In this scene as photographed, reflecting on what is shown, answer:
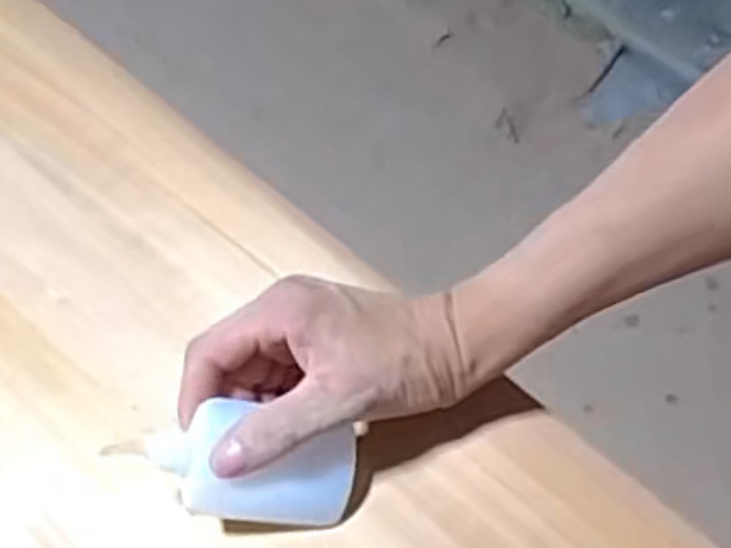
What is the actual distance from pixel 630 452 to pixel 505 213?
392mm

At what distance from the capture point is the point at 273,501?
427mm

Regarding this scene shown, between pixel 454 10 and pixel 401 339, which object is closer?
pixel 401 339

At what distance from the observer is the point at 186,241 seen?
0.52 metres

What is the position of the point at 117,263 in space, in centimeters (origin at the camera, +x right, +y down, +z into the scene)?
(-12.5, -0.6, 51.2)

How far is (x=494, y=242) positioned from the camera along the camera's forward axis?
1.49 metres

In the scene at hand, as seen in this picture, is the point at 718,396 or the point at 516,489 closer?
the point at 516,489

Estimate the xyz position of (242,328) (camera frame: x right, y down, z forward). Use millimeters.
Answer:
(-52, 23, 423)

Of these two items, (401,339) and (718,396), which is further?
(718,396)

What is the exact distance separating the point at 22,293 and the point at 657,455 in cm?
112.9

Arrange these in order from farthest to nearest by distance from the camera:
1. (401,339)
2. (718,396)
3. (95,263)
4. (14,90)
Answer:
1. (718,396)
2. (14,90)
3. (95,263)
4. (401,339)

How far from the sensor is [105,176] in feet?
1.75

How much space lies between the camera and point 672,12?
5.489 feet

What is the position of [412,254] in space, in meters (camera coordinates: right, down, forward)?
(0.068, -0.028, 1.470)

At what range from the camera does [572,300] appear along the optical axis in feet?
1.33

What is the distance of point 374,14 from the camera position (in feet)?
5.31

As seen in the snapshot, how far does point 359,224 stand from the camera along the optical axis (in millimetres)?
1456

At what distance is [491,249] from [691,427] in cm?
38.3

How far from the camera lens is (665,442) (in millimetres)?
1430

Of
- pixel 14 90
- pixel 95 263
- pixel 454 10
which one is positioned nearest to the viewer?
pixel 95 263

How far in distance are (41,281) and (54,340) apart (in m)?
0.04

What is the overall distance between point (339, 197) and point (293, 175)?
7.3 centimetres
